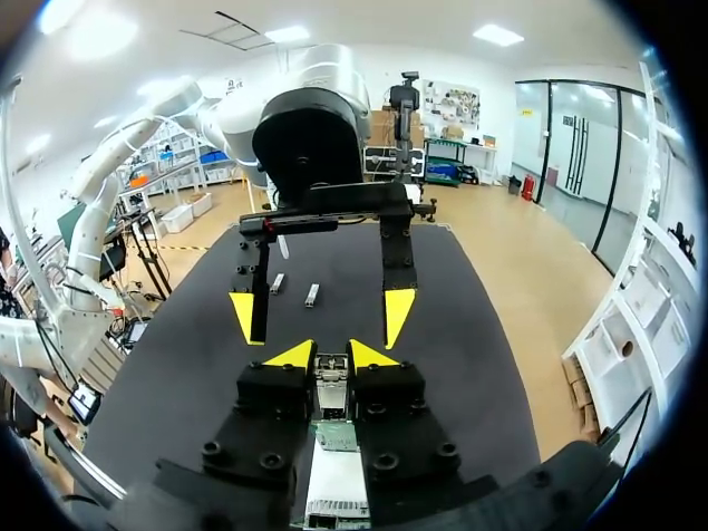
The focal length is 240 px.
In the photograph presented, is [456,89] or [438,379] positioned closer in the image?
[438,379]

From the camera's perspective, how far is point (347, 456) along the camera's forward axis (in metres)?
0.201

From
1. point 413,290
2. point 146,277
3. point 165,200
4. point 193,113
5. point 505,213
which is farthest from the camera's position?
point 165,200

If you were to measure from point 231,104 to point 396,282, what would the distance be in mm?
294

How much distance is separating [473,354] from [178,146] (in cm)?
546.6

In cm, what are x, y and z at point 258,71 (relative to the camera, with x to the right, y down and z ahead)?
(-152.1, -318.7, 264.3)

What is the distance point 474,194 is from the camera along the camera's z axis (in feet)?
10.036

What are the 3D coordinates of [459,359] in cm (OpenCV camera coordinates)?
(16.2, 14.4, 31.2)

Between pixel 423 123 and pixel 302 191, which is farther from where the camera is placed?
pixel 423 123

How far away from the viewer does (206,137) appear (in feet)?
1.176

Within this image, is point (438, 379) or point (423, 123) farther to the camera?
point (423, 123)

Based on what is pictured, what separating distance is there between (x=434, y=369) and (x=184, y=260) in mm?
2306

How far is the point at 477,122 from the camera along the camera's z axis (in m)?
3.094

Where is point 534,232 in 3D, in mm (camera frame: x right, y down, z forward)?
(2176, -366, 2189)

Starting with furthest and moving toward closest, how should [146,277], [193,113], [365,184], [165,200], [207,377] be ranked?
1. [165,200]
2. [146,277]
3. [193,113]
4. [207,377]
5. [365,184]

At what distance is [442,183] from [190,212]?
367.3cm

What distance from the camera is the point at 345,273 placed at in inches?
19.09

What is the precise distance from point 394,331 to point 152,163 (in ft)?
18.791

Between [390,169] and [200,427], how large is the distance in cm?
336.4

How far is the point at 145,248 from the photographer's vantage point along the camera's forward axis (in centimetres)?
195.8

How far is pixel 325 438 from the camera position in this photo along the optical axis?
5.98 inches

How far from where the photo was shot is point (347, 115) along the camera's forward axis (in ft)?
0.395

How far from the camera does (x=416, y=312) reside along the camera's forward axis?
1.301ft
